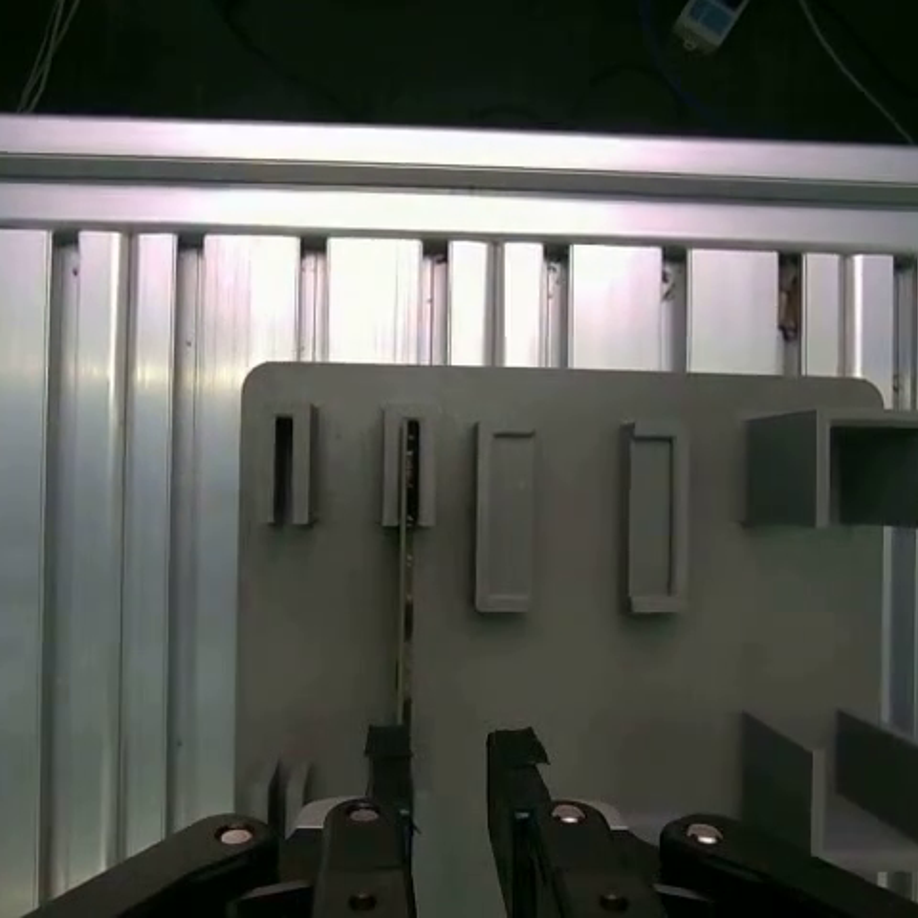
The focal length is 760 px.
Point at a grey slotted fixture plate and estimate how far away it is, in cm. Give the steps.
Position in the image: (683, 649)
Edges: (240, 640), (880, 640)
Apparent size = 880 − 240 = 640 px
Real size ≈ 20.6 cm
Depth = focal length × real size / apparent size = 760 × 20.6 / 640 = 24.5 cm
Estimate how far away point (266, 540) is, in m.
0.24
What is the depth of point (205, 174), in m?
0.25
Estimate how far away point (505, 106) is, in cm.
107.4
